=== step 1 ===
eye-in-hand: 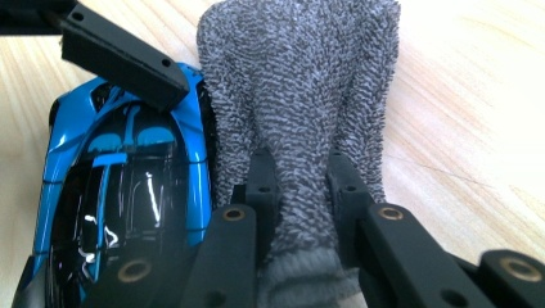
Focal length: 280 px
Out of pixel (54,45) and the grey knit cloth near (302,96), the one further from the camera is pixel (54,45).
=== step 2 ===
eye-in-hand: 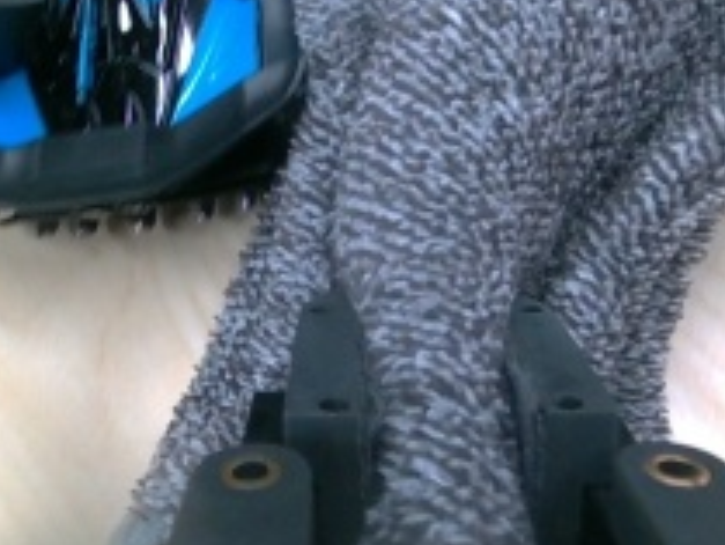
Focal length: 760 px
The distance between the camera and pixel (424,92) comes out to 3.4 inches.
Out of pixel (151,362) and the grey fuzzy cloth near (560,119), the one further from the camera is pixel (151,362).
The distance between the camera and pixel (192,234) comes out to 5.5 inches.
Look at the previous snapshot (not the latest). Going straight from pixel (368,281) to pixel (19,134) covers 6.8 inches.
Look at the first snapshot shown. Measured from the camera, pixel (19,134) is 5.5 inches away.
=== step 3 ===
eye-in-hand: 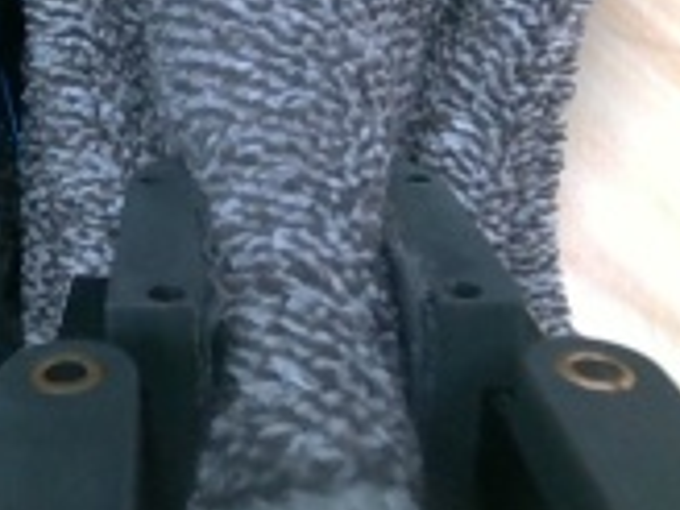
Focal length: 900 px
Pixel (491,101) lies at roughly 3.7 inches from the camera.
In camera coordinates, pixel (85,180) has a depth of 3.6 inches.
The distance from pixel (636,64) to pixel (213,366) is 3.7 inches.
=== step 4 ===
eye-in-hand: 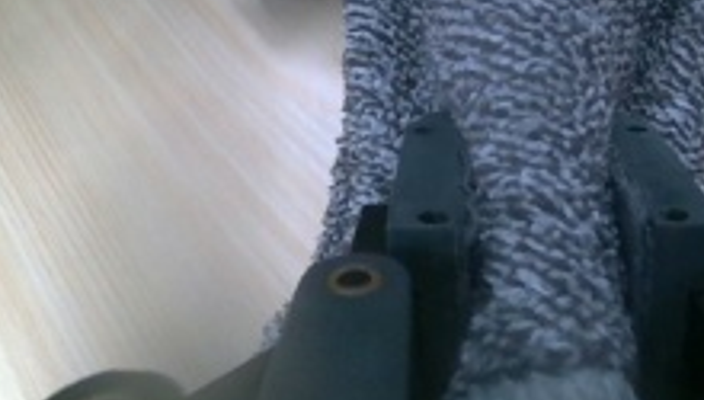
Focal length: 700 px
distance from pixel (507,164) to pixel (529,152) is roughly 0.1 inches
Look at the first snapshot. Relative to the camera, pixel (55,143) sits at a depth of 4.2 inches.
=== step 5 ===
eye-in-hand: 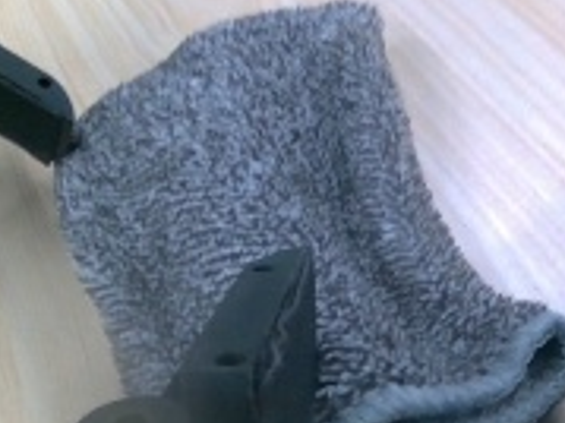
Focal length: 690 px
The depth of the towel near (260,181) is 6.0 inches.
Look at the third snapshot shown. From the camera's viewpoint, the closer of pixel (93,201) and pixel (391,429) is pixel (391,429).
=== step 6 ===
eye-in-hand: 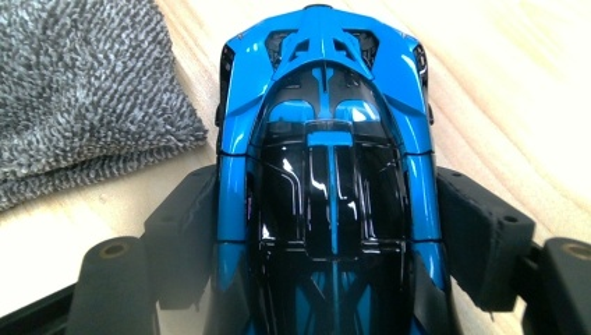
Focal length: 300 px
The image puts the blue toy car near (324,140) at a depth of 3.0 inches.
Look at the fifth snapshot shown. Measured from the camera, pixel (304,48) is 6.9 inches away.
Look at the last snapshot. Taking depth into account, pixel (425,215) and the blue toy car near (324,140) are 1.2 inches apart.
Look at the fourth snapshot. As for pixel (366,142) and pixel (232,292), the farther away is pixel (232,292).
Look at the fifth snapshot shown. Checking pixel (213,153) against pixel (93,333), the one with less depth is pixel (213,153).
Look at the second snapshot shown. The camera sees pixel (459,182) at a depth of 3.3 inches.
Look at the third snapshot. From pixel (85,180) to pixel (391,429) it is 1.7 inches.
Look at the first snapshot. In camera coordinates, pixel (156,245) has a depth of 3.3 inches.
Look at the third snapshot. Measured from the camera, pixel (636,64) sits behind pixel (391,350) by 2.5 inches.
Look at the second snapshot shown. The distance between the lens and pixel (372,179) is 3.4 inches.
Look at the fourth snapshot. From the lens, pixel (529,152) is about 3.0 inches away.
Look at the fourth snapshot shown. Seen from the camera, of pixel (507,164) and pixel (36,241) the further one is pixel (36,241).
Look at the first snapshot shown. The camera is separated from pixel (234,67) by 3.9 inches.
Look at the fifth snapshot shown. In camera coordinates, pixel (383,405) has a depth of 3.7 inches.
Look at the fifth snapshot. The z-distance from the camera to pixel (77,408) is 7.0 inches.
